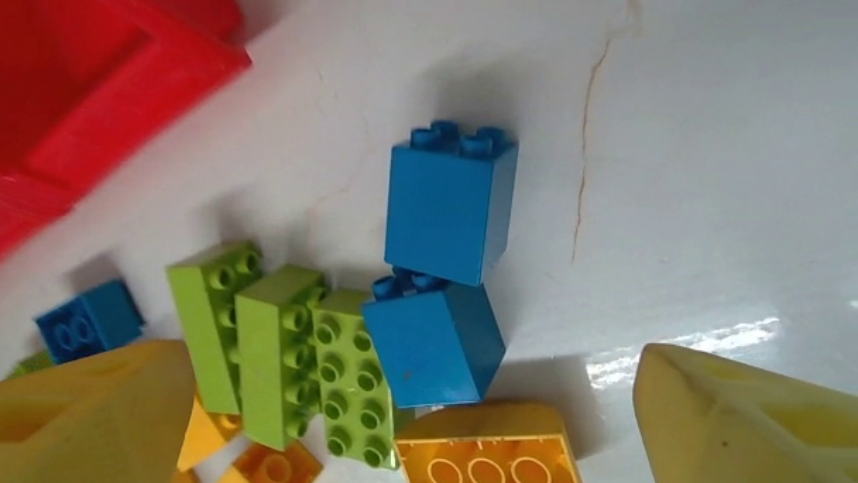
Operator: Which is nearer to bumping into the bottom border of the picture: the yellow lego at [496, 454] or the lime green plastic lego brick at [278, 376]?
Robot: the yellow lego
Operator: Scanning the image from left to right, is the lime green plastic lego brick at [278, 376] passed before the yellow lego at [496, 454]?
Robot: yes
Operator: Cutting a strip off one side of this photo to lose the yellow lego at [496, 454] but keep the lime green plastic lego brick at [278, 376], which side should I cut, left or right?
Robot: right
